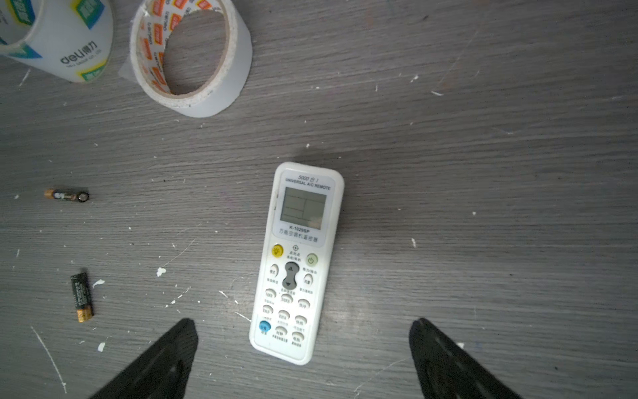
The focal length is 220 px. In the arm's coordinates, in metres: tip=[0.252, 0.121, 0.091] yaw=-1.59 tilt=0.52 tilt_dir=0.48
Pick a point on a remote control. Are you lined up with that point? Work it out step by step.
Remote control: pixel (306, 194)
Going straight down, the gripper lands at: (325, 279)
Error right in the image ~ -0.013 m
Error up in the image ~ 0.054 m
Image right, in the arm's axes = (cos(yaw), sin(yaw)) = (cos(-1.59), sin(-1.59)) = (-0.019, -1.000)
Image up, in the arm's axes = (-sin(yaw), cos(yaw)) = (1.000, -0.019)
Move = error right * image right + error up * image up = -0.013 * (-0.019, -1.000) + 0.054 * (1.000, -0.019) = (0.054, 0.012) m
Target = tip + move = (0.252, 0.121) + (0.054, 0.012) = (0.306, 0.133) m
Length of the move = sqrt(0.054**2 + 0.012**2) = 0.055 m
Lined up (within 0.02 m)? 0.055 >= 0.02, so no
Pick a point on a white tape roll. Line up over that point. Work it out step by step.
White tape roll: pixel (158, 17)
Going straight down, the gripper lands at: (325, 279)
Error right in the image ~ -0.134 m
Error up in the image ~ 0.187 m
Image right, in the arm's axes = (cos(yaw), sin(yaw)) = (cos(-1.59), sin(-1.59)) = (-0.019, -1.000)
Image up, in the arm's axes = (-sin(yaw), cos(yaw)) = (1.000, -0.019)
Move = error right * image right + error up * image up = -0.134 * (-0.019, -1.000) + 0.187 * (1.000, -0.019) = (0.190, 0.130) m
Target = tip + move = (0.252, 0.121) + (0.190, 0.130) = (0.442, 0.251) m
Length of the move = sqrt(0.190**2 + 0.130**2) = 0.230 m
Lined up before moving (within 0.02 m)? 0.230 >= 0.02, so no
